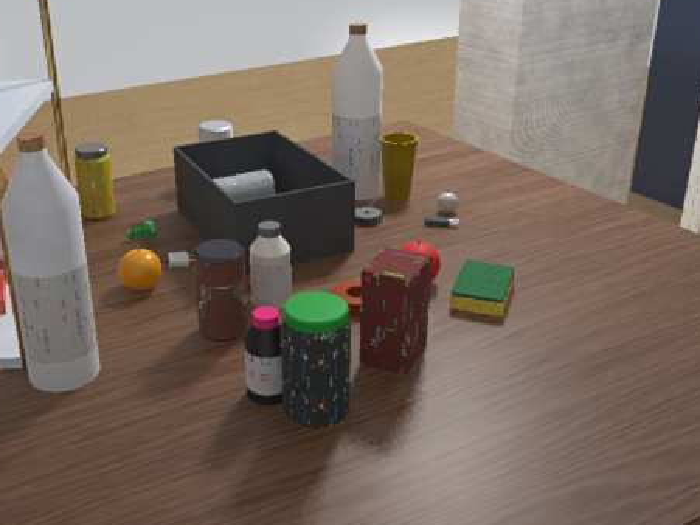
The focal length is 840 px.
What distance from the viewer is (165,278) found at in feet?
4.124

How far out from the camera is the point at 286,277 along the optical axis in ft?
3.832

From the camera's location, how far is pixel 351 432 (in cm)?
93.9

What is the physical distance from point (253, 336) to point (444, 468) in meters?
0.247

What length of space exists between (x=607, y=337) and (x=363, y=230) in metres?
0.447

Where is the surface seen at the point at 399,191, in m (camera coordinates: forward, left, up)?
(1.537, -0.088, 0.128)

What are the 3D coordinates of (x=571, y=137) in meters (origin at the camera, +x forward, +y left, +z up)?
(2.674, -0.673, 0.385)

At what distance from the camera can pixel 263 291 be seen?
3.824ft

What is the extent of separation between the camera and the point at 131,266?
46.73 inches

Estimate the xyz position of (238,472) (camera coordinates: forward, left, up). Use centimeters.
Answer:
(87.2, 11.6, -21.8)

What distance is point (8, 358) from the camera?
1022mm

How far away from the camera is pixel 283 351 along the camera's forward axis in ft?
3.024

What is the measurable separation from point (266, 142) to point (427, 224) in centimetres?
33.4

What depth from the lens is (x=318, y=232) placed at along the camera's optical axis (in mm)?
1307

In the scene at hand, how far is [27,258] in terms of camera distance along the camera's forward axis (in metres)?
0.907
